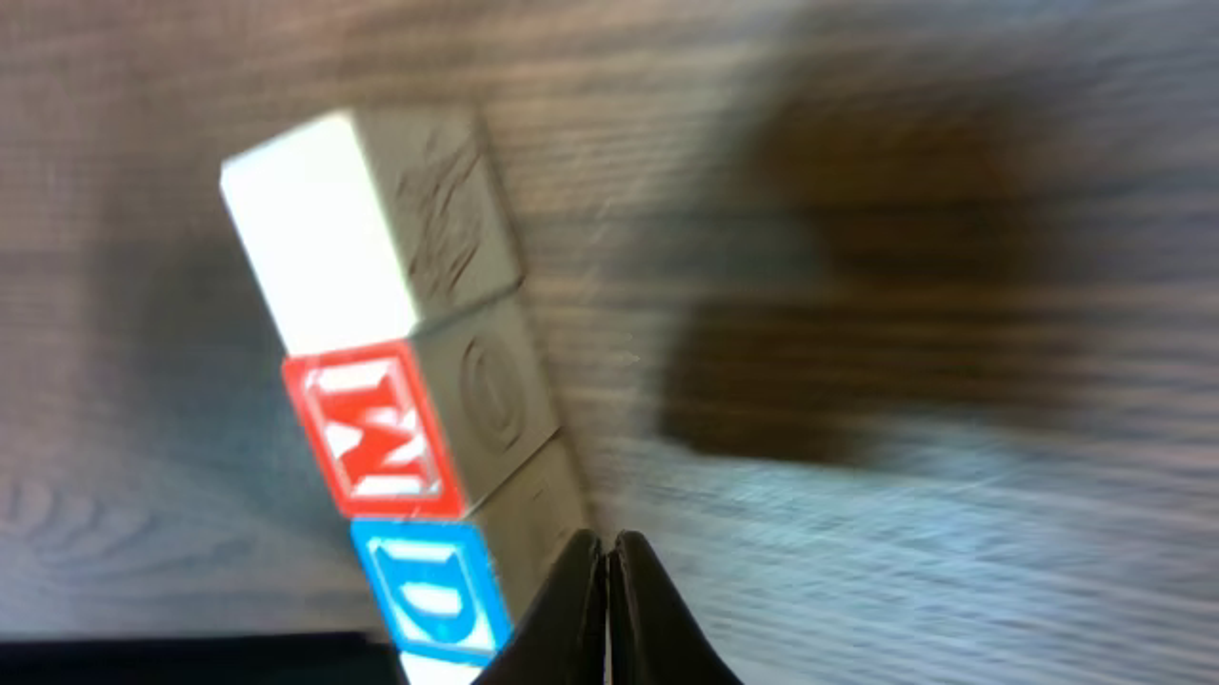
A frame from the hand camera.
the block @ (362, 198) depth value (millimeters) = 84
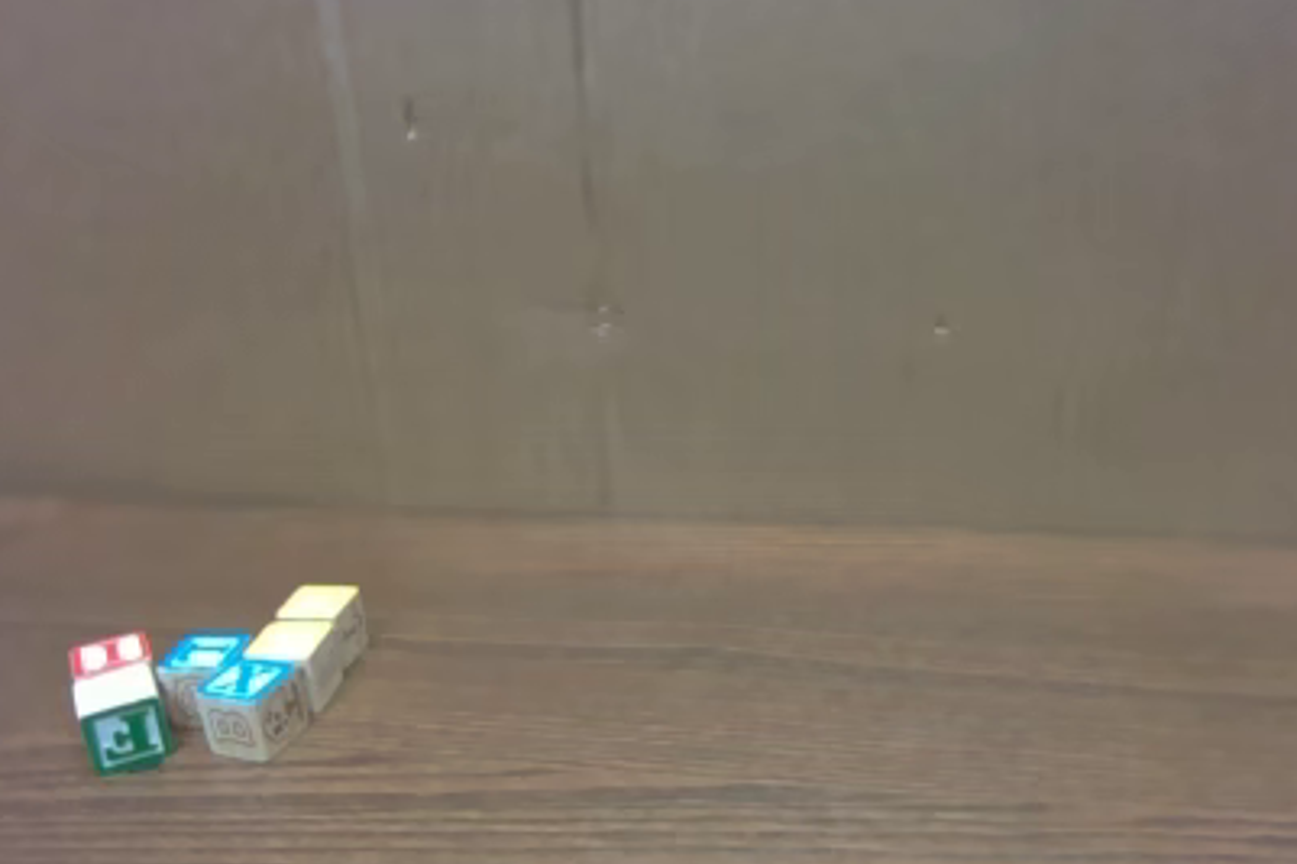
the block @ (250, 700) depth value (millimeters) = 420
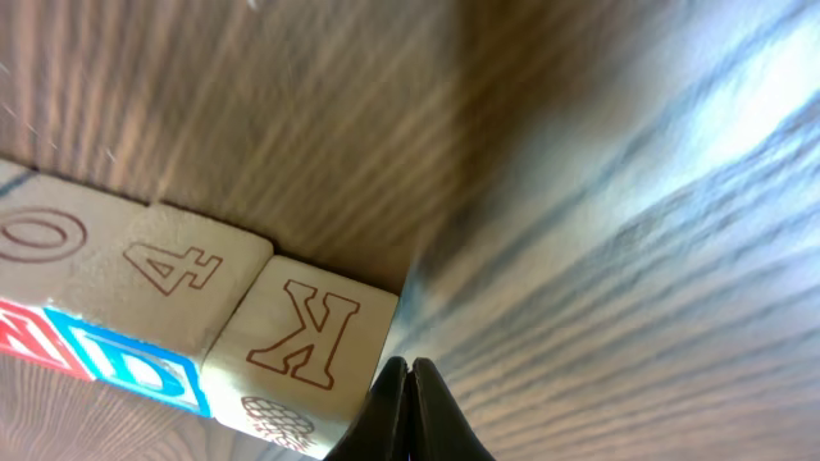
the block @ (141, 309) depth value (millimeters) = 81
